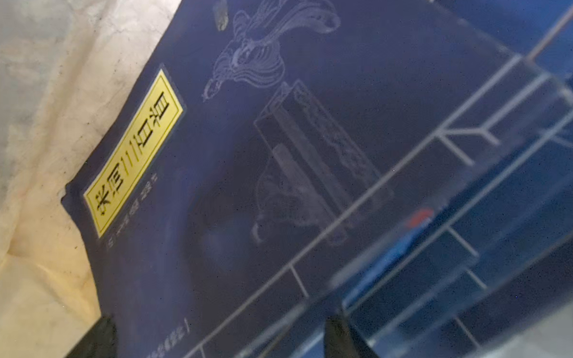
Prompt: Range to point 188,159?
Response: 11.9 cm

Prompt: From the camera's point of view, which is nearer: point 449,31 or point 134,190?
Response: point 449,31

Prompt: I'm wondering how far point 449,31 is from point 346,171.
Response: 3.5 cm

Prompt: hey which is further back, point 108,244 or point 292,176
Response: point 108,244

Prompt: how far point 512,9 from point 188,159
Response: 9.8 cm

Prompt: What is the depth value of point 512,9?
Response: 7.7 cm

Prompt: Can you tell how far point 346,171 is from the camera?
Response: 8.4 cm

